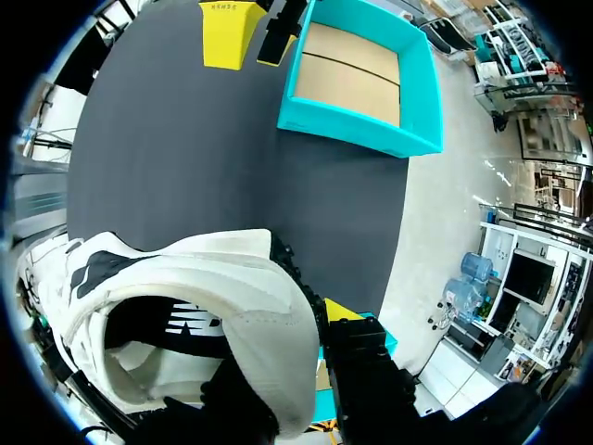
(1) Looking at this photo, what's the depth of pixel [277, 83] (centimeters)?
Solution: It's about 32.4 cm away.
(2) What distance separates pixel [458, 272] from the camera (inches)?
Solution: 68.5 in from the camera.
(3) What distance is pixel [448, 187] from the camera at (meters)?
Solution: It's roughly 1.473 m from the lens.
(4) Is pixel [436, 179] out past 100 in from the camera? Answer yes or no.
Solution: no
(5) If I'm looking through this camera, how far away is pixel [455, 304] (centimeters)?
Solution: Maybe 154.9 cm.
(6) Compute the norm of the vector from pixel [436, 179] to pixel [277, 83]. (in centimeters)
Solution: Around 162.1 cm.
